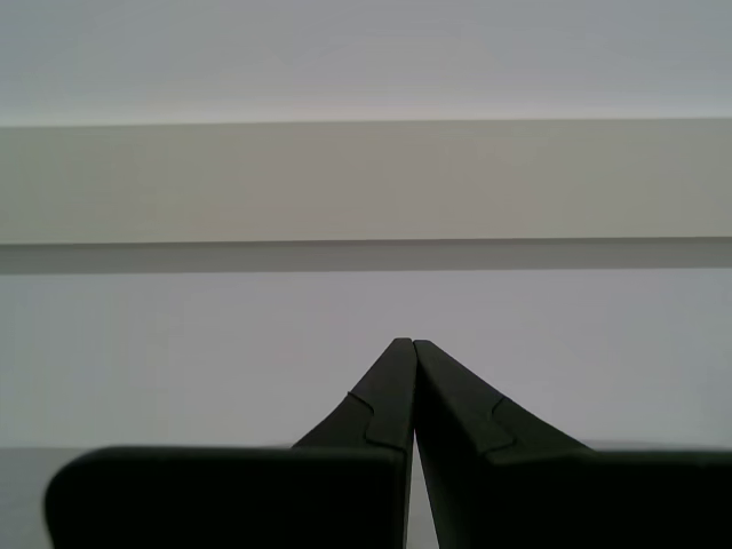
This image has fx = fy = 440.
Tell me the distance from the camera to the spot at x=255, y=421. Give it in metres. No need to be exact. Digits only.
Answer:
0.57
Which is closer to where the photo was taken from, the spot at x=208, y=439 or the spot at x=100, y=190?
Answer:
spot at x=100, y=190
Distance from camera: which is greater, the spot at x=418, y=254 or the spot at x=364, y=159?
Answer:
spot at x=418, y=254
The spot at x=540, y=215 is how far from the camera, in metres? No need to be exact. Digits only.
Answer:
0.44
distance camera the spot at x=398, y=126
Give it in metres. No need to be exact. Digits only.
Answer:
0.41
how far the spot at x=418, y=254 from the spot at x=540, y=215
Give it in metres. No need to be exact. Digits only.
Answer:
0.14
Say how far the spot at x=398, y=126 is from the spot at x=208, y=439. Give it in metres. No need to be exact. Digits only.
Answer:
0.46
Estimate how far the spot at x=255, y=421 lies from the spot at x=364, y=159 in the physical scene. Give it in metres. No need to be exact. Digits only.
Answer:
0.36
